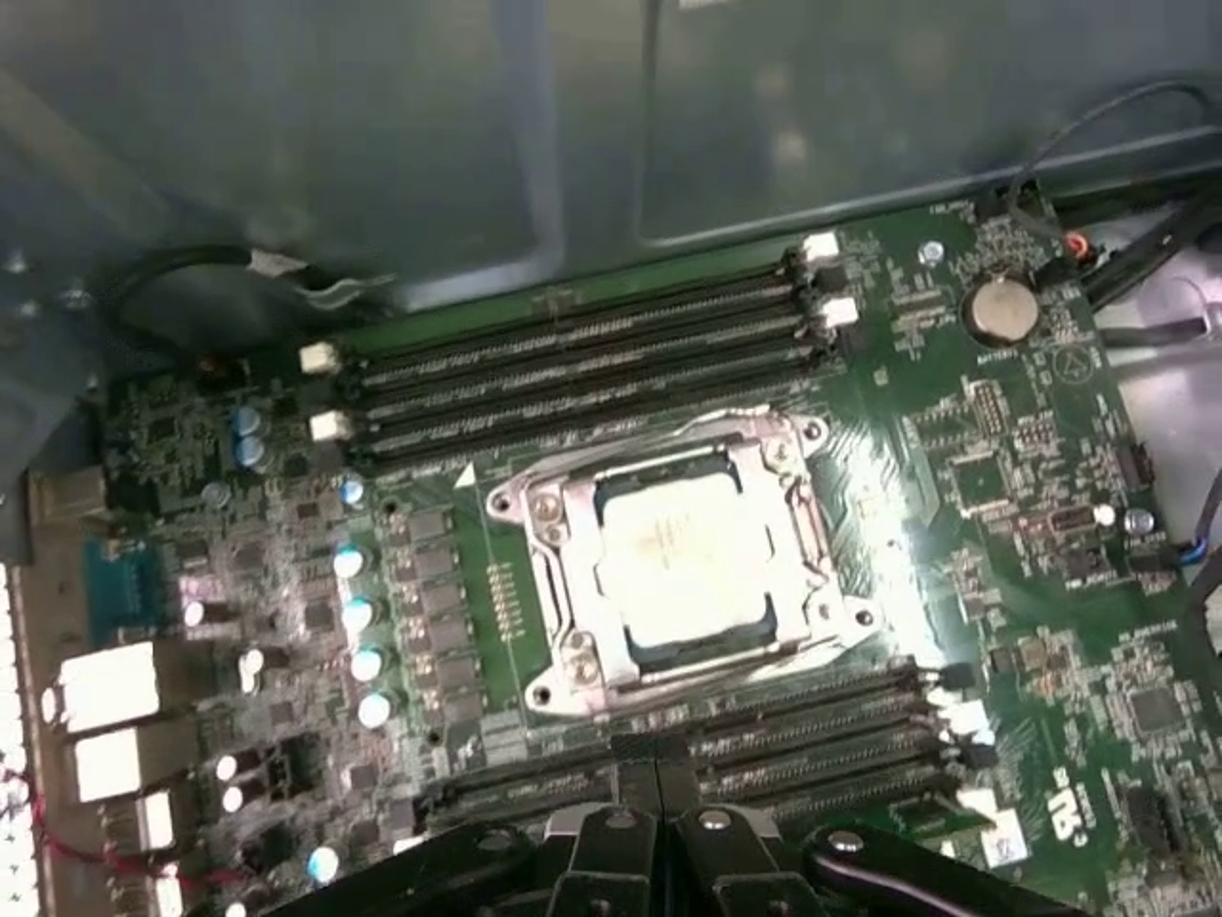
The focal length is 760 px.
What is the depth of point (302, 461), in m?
0.224
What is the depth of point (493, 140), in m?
0.164
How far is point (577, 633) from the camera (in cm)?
21.3
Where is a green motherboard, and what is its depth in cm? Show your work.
Pixel: (795, 501)
Edge pixels: (202, 745), (1165, 537)
Size in pixels = √((1165 − 202)² + (745 − 537)²) = 985 px
Physical size ≈ 28.4 cm
Depth = focal length × physical size / size in pixels = 760 × 28.4 / 985 = 21.9 cm
